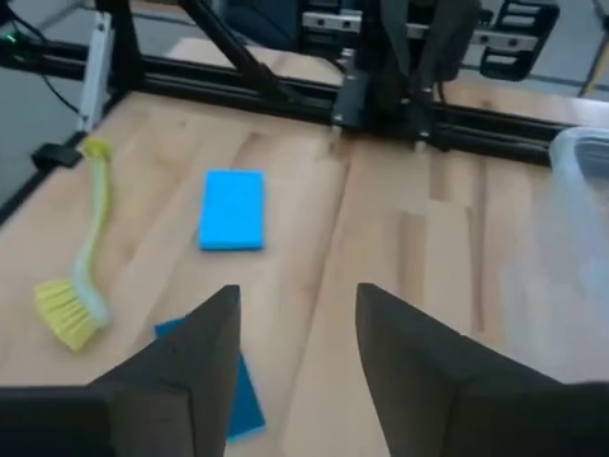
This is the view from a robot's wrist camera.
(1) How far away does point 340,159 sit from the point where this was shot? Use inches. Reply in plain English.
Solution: Looking through the camera, point 340,159 is about 20.0 inches away.
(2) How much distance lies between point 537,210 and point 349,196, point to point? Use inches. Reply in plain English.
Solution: The straight-line distance between point 537,210 and point 349,196 is 8.1 inches.
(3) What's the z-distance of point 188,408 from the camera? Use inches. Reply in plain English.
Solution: The distance from the camera to point 188,408 is 2.1 inches.
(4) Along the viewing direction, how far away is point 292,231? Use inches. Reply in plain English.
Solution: The camera is separated from point 292,231 by 16.8 inches.
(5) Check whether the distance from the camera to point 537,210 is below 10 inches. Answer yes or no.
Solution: No
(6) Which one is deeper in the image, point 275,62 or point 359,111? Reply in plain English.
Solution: Ranking point 359,111 and point 275,62 by depth, the farther comes out as point 275,62.
